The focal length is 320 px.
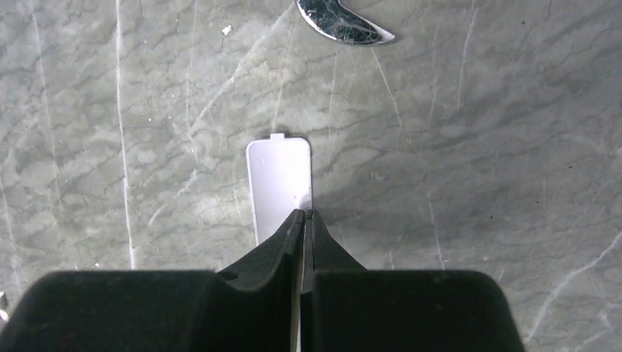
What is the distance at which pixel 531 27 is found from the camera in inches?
4.46

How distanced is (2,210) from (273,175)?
16.7 centimetres

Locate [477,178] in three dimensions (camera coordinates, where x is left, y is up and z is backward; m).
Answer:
(-0.068, -0.002, -0.135)

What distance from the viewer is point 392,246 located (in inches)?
6.01

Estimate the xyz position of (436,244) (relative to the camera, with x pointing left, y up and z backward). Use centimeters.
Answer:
(-5.6, -3.3, -14.9)

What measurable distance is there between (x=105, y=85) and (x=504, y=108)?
174 mm

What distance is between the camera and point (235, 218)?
0.16m

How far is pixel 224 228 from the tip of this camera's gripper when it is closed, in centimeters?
4.5

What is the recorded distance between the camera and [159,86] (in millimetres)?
143

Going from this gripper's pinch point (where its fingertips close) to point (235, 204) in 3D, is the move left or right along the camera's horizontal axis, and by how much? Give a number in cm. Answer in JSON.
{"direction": "left", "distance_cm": 3.5}

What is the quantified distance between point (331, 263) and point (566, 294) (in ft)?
0.45

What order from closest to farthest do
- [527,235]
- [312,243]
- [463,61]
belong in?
1. [312,243]
2. [463,61]
3. [527,235]

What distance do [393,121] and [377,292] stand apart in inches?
4.30

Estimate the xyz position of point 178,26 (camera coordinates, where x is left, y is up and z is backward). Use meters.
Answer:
(0.058, 0.062, -0.132)

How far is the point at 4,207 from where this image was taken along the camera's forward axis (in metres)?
0.18

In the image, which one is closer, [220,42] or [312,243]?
[312,243]

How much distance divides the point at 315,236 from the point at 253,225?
0.07m

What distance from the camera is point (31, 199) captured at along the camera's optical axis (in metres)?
0.18

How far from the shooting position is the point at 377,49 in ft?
0.41

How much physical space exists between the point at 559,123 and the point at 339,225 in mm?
100

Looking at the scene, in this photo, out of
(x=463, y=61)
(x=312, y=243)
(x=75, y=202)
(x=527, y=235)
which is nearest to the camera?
(x=312, y=243)

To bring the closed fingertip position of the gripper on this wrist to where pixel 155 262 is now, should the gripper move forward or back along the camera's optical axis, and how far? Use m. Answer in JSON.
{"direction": "forward", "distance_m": 0.030}

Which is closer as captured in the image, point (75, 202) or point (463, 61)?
point (463, 61)

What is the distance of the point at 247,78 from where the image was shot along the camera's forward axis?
0.444 ft

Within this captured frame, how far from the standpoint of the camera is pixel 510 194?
136mm

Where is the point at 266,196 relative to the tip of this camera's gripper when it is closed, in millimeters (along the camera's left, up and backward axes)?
(18, 8, -4)
